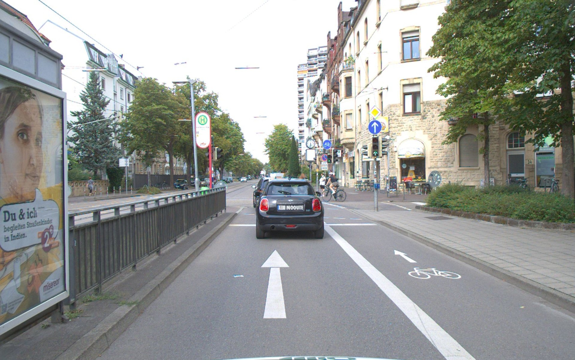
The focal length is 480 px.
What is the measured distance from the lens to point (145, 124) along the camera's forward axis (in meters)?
53.3

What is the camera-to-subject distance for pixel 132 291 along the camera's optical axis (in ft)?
18.5

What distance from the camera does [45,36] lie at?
15.3ft

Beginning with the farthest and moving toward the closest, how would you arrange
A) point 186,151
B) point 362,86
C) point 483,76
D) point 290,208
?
point 186,151 → point 362,86 → point 483,76 → point 290,208

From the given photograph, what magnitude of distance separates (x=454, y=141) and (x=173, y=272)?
27.6 metres

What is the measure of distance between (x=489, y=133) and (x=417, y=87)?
223 inches

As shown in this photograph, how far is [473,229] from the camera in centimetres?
1190

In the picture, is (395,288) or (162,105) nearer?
(395,288)

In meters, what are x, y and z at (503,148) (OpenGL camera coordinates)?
(13.02, 1.66, -29.81)

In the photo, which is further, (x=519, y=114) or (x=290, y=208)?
(x=519, y=114)

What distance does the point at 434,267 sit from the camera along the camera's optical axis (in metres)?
8.15

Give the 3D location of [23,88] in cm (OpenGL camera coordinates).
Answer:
(-211, 67, -381)

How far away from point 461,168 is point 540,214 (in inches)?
769

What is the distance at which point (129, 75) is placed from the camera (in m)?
79.6

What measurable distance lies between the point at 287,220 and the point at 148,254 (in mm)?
4150

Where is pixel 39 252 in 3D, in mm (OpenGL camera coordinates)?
(-2098, -595, -4015)

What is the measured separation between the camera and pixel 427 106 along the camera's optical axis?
3238 cm

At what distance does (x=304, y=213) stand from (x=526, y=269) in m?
5.14

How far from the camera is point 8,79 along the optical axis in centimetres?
357

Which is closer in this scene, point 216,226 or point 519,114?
point 216,226

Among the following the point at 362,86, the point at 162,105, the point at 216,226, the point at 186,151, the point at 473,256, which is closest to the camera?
the point at 473,256

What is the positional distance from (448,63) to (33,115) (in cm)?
1311

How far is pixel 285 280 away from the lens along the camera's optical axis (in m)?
7.01
